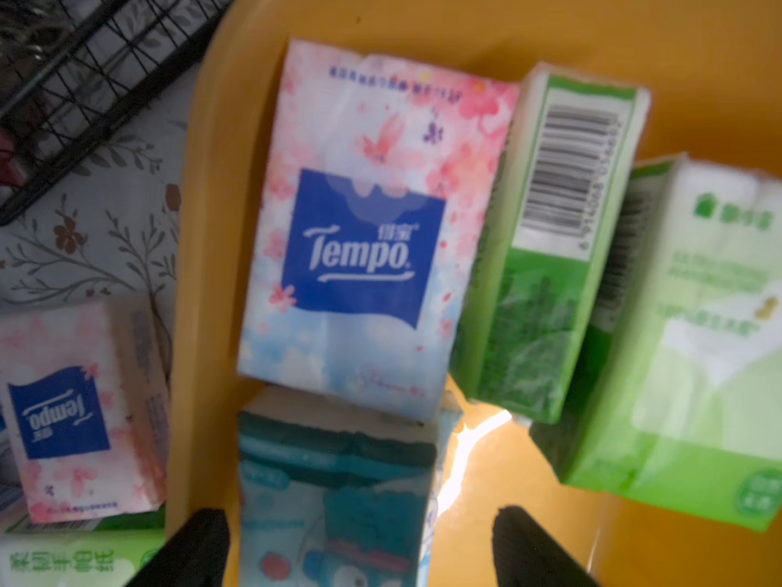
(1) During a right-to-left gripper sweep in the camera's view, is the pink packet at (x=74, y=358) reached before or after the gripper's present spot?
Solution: after
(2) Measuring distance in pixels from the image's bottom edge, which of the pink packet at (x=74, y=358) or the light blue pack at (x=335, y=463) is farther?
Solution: the pink packet
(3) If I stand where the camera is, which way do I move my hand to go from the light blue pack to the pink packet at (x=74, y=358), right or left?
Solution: left
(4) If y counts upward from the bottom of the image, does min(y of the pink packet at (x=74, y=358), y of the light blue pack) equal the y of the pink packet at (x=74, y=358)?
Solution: no
